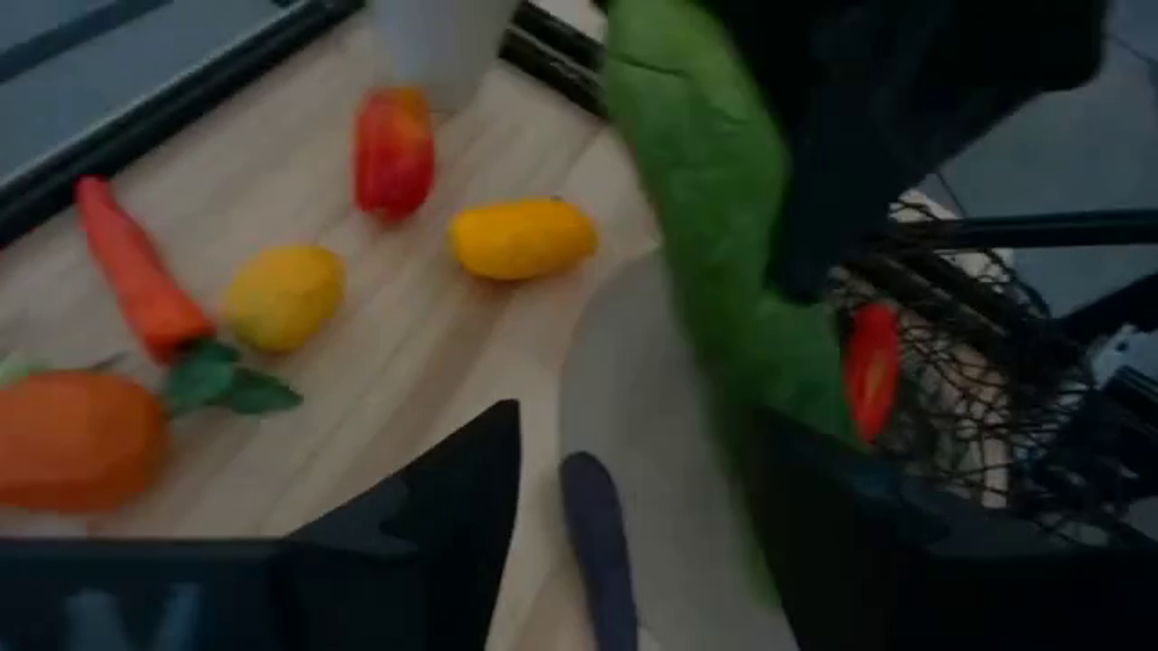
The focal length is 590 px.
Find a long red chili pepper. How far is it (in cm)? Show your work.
Location: (167, 319)
Endpoints: (111, 283), (156, 250)
Size in pixels = sqrt((156 - 111)^2 + (283 - 250)^2) = 56 px
Real size: about 3.1 cm
Depth = focal length * real size / size in pixels = 590 * 3.1 / 56 = 32.7 cm
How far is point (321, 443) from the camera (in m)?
0.355
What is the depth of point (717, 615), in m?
0.383
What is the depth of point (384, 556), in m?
0.054
